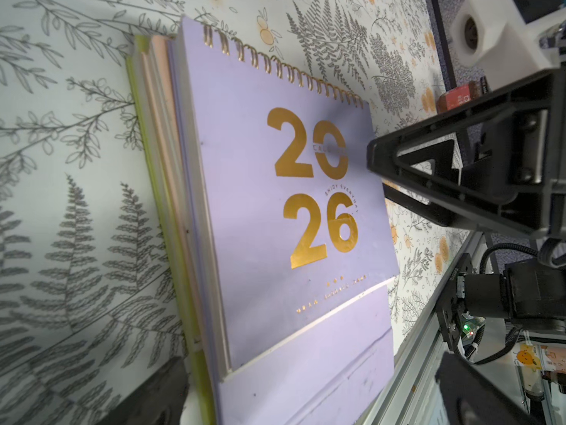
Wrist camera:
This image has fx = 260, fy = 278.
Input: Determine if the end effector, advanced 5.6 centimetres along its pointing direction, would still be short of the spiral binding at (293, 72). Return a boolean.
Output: True
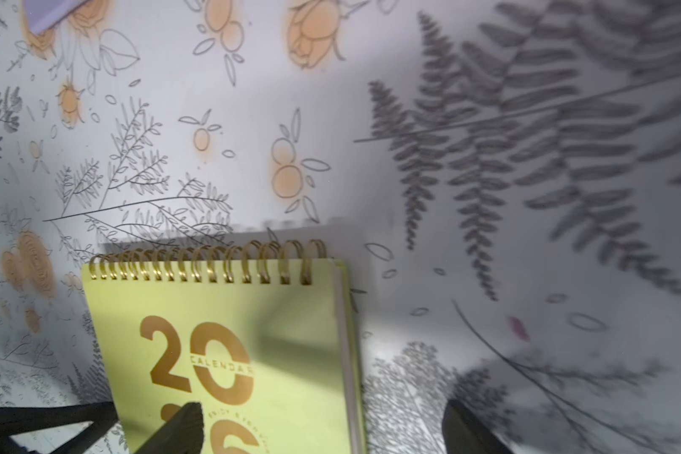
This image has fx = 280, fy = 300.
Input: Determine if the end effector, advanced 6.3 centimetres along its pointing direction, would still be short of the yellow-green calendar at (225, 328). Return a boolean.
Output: False
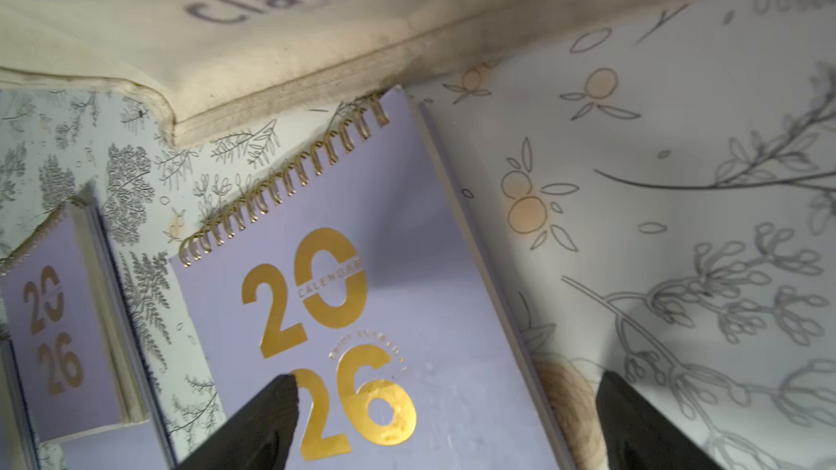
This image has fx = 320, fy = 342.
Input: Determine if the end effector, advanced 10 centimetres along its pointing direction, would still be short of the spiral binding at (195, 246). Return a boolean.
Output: False
